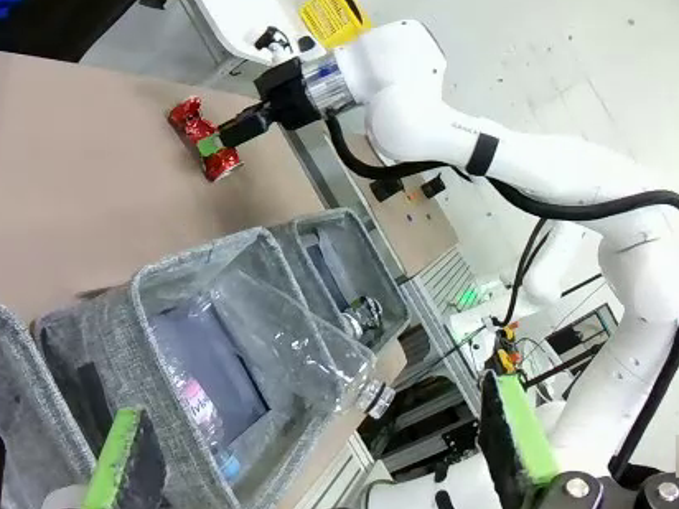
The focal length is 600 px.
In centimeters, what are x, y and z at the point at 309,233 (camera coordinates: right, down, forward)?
(-5.0, -3.5, 97.8)

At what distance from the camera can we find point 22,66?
0.58 m

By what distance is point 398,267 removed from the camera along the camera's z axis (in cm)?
199.4

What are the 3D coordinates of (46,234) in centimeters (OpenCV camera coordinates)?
(-27.3, -1.8, 51.2)

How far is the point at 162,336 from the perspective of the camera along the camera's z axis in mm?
577

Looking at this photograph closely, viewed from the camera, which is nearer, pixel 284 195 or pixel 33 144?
pixel 33 144

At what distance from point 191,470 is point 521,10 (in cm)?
340.0

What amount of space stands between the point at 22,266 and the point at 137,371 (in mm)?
162

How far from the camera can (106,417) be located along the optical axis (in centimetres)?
41.4

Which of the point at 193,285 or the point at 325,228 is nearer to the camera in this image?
the point at 193,285

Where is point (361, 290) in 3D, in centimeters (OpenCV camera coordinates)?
(3.9, 6.2, 102.8)

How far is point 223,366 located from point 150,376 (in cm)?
23.4

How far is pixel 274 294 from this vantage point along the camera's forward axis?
0.67m

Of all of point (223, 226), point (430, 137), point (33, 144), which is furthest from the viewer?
point (223, 226)

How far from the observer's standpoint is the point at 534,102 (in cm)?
324.4

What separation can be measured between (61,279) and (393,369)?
0.69 meters

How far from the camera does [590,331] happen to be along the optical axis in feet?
8.75

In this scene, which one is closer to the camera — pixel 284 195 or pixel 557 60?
pixel 284 195

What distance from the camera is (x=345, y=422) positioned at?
82.0cm

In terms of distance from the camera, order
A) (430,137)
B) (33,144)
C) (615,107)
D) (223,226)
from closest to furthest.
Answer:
(33,144) → (430,137) → (223,226) → (615,107)

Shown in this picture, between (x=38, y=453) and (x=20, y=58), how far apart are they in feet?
1.49

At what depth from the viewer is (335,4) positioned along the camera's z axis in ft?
7.13

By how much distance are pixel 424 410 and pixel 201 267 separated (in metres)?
2.04
